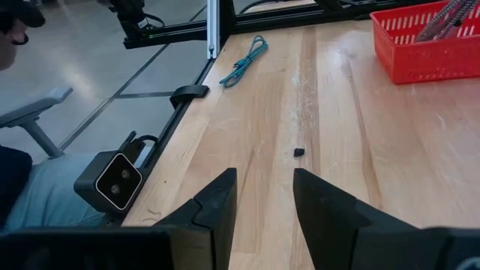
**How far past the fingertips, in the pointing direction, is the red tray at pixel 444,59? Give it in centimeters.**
18.4 centimeters

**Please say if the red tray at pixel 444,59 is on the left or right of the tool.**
right

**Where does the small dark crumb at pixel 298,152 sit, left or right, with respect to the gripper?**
right

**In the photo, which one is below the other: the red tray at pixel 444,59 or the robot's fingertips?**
the robot's fingertips

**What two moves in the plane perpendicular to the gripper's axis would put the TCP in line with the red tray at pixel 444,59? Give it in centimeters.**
right by 21.3 centimeters and up by 4.1 centimeters

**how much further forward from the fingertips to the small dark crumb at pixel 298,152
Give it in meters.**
0.136 meters

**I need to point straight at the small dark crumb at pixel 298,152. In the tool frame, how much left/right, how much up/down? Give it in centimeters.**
right by 4.9 centimeters and down by 5.0 centimeters

